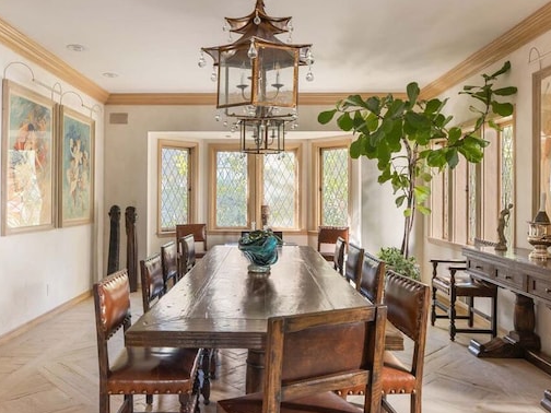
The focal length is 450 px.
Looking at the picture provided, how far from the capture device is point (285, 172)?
23.4 ft

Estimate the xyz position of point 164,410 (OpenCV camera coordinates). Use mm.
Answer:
(-657, 1203, 2648)

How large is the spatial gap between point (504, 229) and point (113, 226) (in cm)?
454

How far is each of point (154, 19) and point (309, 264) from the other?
2265 mm

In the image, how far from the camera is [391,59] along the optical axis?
460 centimetres

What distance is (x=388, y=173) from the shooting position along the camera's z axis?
16.0 feet

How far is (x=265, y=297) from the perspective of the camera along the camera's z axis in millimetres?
2109

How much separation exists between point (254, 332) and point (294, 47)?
138 cm

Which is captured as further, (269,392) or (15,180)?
(15,180)

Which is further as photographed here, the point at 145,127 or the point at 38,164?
the point at 145,127

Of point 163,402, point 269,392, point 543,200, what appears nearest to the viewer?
point 269,392

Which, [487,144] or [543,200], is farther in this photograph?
[487,144]

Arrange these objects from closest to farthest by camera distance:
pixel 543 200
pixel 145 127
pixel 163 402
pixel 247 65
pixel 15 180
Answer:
pixel 247 65 < pixel 163 402 < pixel 543 200 < pixel 15 180 < pixel 145 127

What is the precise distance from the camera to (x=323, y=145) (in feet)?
22.6

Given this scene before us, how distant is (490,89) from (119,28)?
3.27m

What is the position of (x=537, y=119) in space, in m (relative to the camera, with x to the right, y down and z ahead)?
(2.05, -0.68, 3.59)

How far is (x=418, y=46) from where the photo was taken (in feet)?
13.9

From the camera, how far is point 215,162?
23.1ft

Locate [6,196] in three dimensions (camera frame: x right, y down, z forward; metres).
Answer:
(-2.29, -0.09, 3.72)

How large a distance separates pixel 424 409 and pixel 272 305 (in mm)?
1437

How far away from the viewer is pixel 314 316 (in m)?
1.31

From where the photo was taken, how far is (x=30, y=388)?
2925 mm

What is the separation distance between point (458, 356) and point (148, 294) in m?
2.60
